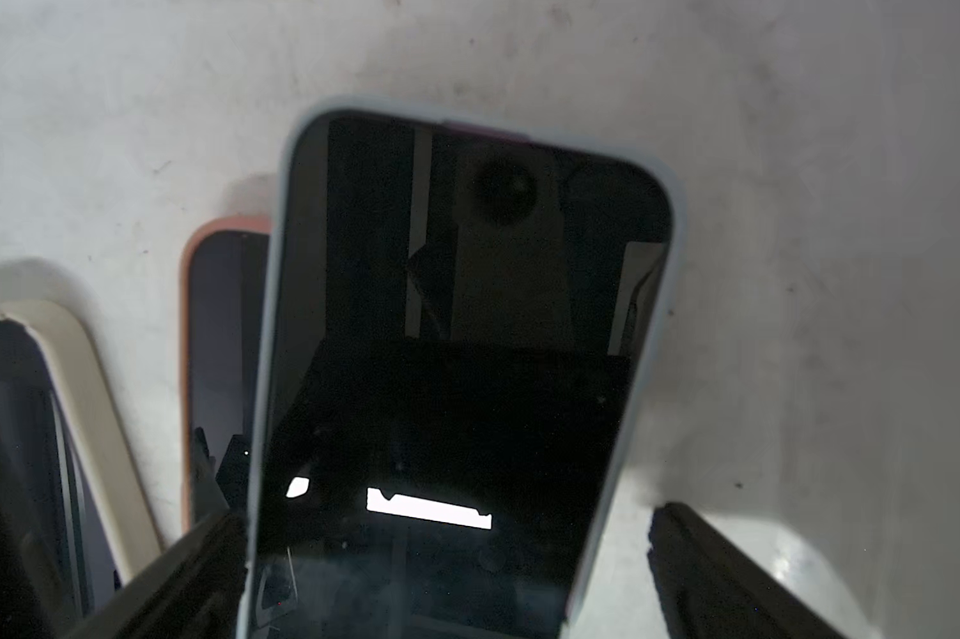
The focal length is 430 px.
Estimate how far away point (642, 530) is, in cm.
10.4
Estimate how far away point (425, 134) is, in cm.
7.7
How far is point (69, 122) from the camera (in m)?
0.104
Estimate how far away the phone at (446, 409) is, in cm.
8.8
